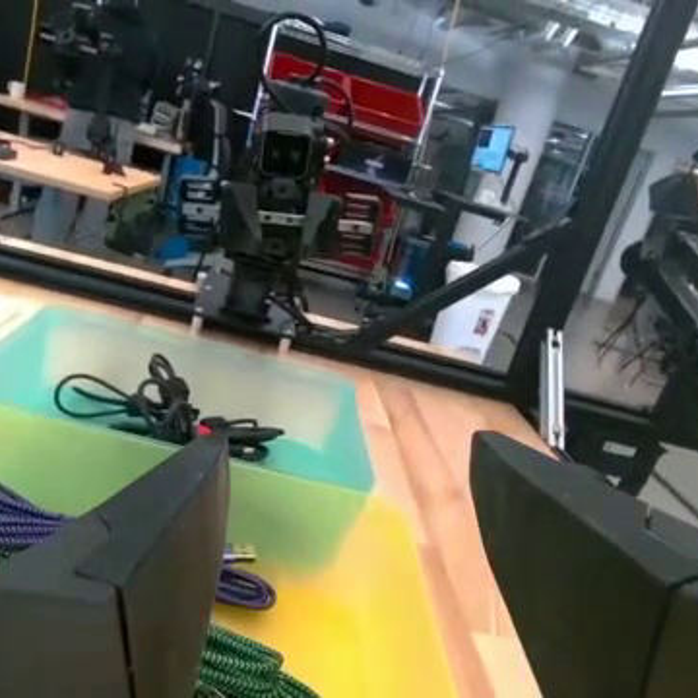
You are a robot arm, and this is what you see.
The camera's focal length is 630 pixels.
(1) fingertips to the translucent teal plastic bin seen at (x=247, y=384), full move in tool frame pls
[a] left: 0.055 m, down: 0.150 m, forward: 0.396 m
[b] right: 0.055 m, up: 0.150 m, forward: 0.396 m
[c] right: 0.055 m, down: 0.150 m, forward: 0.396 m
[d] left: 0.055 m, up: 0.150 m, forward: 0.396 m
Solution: a
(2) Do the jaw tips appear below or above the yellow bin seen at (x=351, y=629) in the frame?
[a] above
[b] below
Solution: a
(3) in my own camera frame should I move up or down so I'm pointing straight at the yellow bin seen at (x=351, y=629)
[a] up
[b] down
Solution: b
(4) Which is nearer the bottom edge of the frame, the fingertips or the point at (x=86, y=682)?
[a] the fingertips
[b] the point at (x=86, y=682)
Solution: b
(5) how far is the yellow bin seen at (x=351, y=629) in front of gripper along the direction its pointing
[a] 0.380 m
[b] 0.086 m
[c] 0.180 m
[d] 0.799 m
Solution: c
